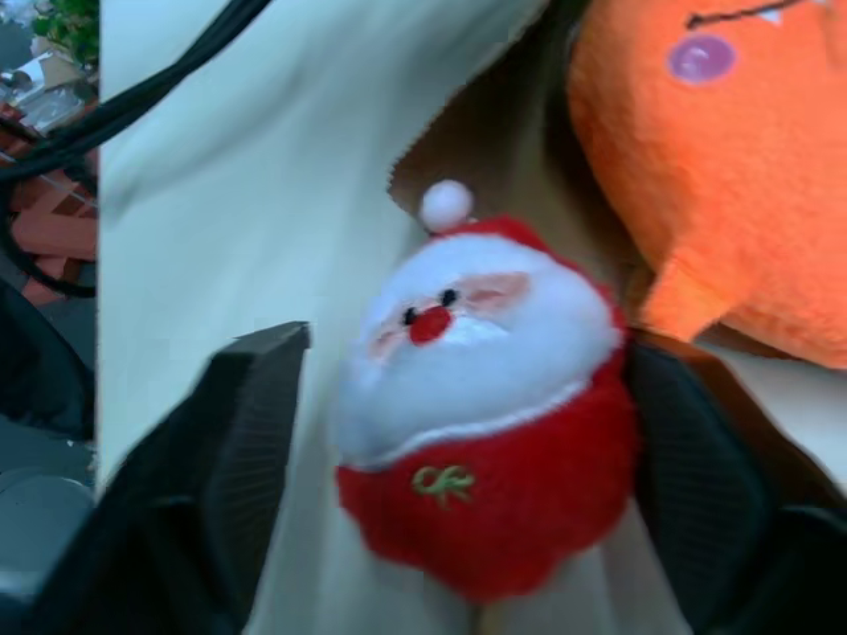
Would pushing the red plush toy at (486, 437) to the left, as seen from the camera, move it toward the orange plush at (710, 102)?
No
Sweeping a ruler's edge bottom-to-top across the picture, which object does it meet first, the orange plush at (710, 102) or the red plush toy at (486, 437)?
The red plush toy
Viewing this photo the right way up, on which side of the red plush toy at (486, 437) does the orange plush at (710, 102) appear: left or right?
Right
